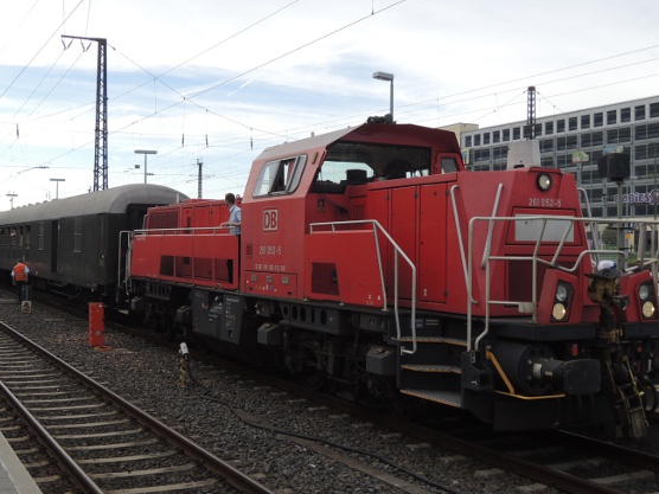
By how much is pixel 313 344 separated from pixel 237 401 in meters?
1.36

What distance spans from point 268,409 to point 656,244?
4959 millimetres

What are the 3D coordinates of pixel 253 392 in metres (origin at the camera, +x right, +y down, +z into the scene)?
(-1.10, 2.11, 10.55)

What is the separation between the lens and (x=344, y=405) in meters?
9.35

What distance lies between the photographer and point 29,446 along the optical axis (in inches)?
307

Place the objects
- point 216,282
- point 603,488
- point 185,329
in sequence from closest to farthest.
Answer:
1. point 603,488
2. point 216,282
3. point 185,329

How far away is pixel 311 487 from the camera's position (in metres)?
6.47

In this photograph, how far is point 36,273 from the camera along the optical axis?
24.6m

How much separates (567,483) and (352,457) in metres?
2.05

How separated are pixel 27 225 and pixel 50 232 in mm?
3302

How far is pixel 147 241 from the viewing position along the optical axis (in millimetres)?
15580

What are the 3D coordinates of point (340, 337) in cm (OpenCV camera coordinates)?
(14, 112, 917)

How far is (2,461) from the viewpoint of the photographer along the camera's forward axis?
6.30 metres

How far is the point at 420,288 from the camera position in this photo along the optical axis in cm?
821

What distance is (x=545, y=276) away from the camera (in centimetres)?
698

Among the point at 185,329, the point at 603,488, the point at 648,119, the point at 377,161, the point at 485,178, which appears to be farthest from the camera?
the point at 648,119

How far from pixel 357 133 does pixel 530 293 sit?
3089mm

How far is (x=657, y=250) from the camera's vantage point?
7875 millimetres

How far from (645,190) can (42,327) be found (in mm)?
64486

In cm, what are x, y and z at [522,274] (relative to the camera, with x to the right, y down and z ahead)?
(192, 28, 753)

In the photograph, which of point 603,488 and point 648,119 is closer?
point 603,488

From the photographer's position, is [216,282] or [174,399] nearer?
[174,399]

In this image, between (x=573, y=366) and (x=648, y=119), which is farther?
(x=648, y=119)
